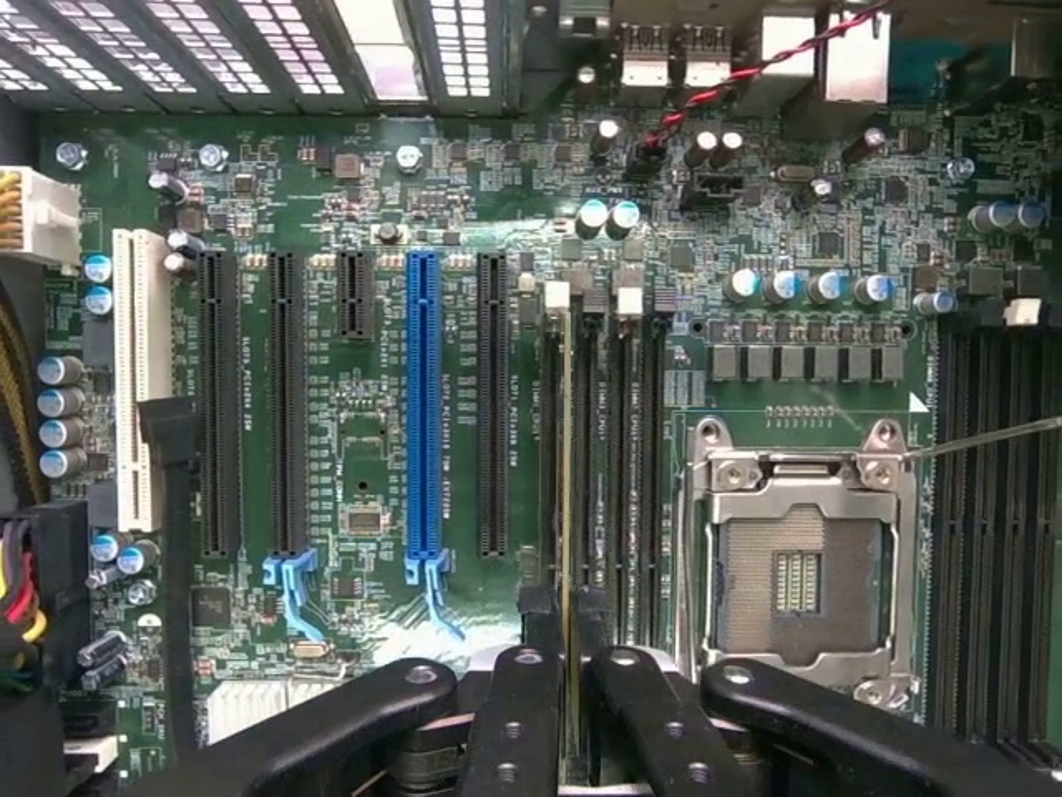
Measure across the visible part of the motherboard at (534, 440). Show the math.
Actual span ≈ 26.7 cm
Opposite edges: (77, 446), (935, 435)
Span in pixels = √((935 - 77)² + (446 - 435)²) = 858 px
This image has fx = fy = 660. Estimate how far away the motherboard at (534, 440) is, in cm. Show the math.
Depth = focal length · actual span / span in pixels = 660 · 26.7 / 858 = 20.5 cm
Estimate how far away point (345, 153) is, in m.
0.197
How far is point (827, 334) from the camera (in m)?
0.203
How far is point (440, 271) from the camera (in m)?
0.197
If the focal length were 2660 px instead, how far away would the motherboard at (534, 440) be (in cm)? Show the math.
Depth = focal length · actual span / span in pixels = 2660 · 26.7 / 858 = 82.8 cm
